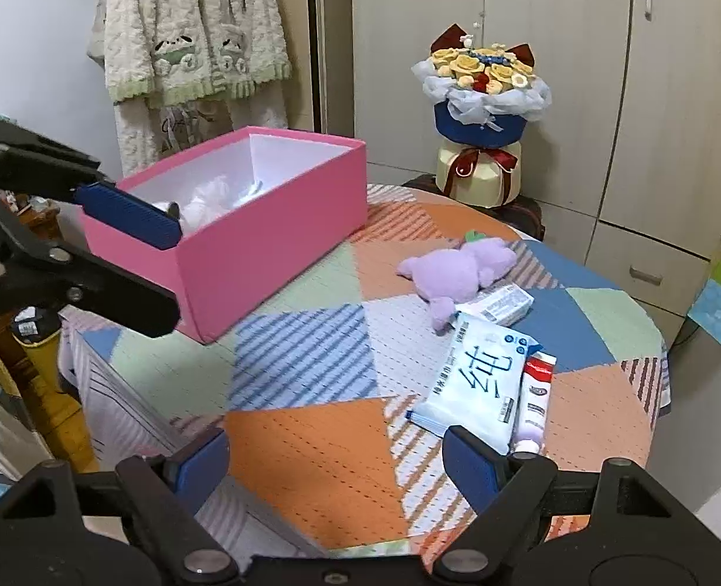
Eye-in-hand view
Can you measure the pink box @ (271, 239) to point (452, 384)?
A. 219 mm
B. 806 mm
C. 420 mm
A.
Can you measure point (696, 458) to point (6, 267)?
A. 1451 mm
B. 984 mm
B.
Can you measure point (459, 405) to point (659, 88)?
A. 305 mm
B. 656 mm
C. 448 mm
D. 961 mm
D.
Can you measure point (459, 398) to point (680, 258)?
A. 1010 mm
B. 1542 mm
A.
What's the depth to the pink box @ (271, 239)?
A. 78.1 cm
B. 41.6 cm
B.
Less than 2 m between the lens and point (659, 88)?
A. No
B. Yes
B.
